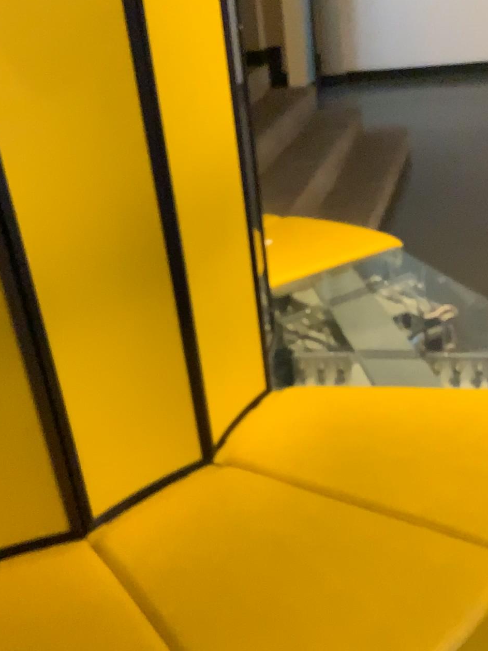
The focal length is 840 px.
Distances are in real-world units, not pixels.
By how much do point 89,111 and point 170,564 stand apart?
0.70m

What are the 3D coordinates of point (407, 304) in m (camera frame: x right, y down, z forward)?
(0.44, -0.06, 2.27)

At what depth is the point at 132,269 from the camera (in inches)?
53.9

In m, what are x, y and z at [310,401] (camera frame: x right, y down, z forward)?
(0.14, 0.16, 1.70)

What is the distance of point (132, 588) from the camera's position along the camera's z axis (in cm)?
125

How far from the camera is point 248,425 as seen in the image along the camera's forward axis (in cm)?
165

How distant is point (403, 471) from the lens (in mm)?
1438

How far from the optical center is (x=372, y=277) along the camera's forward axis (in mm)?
2436

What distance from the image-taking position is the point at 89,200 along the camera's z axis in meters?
1.29

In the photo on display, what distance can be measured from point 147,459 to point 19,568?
28 cm

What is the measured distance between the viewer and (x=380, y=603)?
1.16 metres

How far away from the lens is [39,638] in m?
1.17

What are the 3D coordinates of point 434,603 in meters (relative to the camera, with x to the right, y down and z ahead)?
(0.27, 0.39, 1.15)

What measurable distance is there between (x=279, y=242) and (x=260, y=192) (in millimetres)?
1288

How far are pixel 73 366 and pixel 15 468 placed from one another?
19 cm

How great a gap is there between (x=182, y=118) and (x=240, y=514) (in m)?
0.67

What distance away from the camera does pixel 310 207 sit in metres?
4.02
